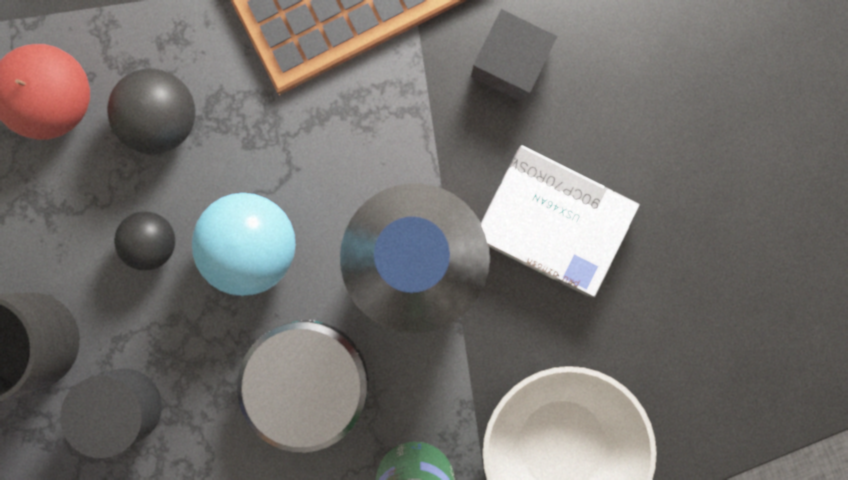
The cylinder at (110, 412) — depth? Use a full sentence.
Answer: The cylinder at (110, 412) sits 65 cm from the camera.
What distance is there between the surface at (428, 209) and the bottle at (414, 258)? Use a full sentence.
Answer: The distance separating the surface at (428, 209) and the bottle at (414, 258) is roughly 9 cm.
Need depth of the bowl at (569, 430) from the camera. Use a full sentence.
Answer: Looking through the camera, the bowl at (569, 430) is about 70 cm away.
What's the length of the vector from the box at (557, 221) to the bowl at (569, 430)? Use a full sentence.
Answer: The box at (557, 221) and the bowl at (569, 430) are 14 cm apart.
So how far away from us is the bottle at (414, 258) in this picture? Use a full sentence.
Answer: The range from the camera to the bottle at (414, 258) is 40 cm.
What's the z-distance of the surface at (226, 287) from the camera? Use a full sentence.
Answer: The camera depth at the surface at (226, 287) is 66 cm.
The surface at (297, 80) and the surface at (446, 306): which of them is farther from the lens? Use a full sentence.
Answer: In this photo, of the surface at (297, 80) and the surface at (446, 306), the more distant one is the surface at (297, 80).
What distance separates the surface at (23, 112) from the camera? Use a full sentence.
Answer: The image puts the surface at (23, 112) at a depth of 66 cm.
